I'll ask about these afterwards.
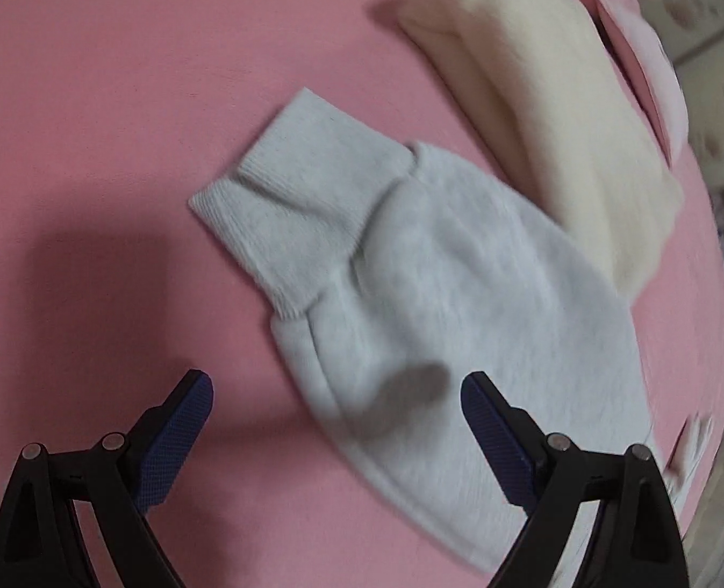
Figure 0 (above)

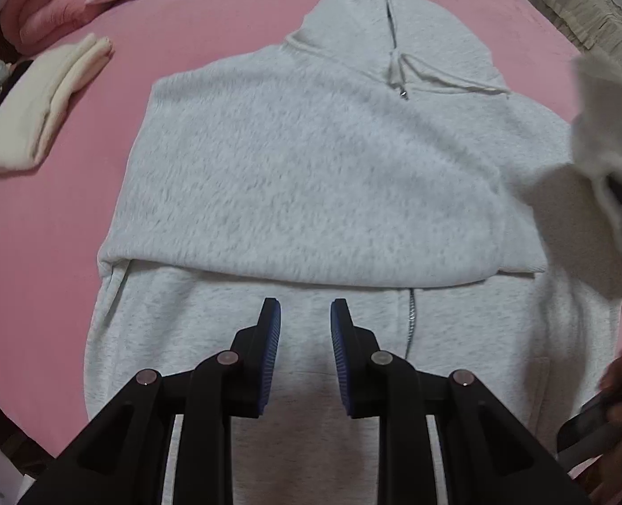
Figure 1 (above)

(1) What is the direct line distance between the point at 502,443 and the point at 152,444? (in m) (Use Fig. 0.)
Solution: It comes to 0.093 m.
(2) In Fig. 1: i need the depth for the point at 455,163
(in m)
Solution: The point at 455,163 sits about 0.167 m away.
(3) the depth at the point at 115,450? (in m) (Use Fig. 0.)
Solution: The camera is 0.058 m from the point at 115,450.
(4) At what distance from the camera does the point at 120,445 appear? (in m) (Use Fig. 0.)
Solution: 0.060 m or so.
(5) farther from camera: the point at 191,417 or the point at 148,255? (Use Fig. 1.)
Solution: The point at 148,255 is the more distant one.
